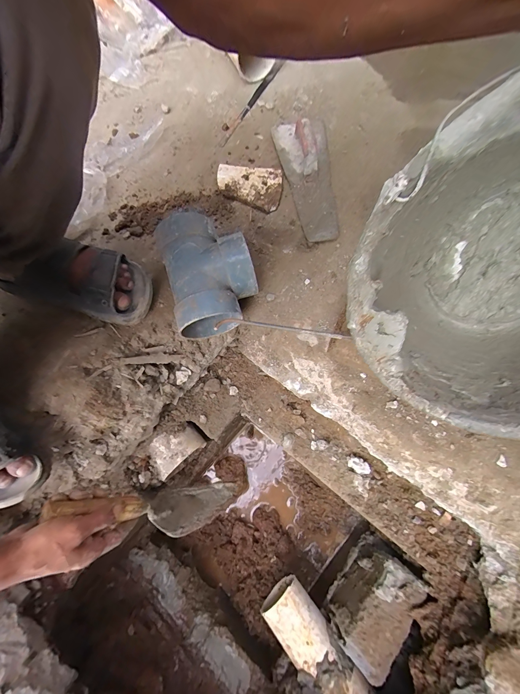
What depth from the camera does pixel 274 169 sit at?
1.746 feet

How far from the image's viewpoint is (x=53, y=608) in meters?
0.451

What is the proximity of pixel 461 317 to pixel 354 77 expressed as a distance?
0.615 meters

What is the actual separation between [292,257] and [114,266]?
0.959 feet

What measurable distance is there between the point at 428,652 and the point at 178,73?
118.9 cm

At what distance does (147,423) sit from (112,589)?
0.394 meters

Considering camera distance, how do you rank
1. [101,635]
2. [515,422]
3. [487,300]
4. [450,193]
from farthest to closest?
[101,635] → [487,300] → [450,193] → [515,422]

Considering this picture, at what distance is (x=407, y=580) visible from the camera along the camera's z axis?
1.560ft

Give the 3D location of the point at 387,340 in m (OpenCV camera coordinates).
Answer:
(0.113, -0.006, 0.247)

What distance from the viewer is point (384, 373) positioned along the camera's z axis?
24.9cm

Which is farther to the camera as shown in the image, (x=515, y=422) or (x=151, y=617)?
(x=151, y=617)

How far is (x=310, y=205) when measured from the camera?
0.507 metres

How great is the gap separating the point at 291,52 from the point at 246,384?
1.609 ft

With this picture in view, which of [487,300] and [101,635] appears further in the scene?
[101,635]

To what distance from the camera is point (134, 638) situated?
530mm

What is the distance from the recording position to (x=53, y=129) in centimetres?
21.1

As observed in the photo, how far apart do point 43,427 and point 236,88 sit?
78.6 centimetres

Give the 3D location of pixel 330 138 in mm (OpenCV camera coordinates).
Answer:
(144, -425, 570)

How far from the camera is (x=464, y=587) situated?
1.447ft

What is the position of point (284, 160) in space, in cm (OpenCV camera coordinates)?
(4.8, -36.2, 54.4)

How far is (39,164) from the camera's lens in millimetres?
235

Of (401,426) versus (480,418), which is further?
(401,426)

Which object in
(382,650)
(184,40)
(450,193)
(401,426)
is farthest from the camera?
(184,40)
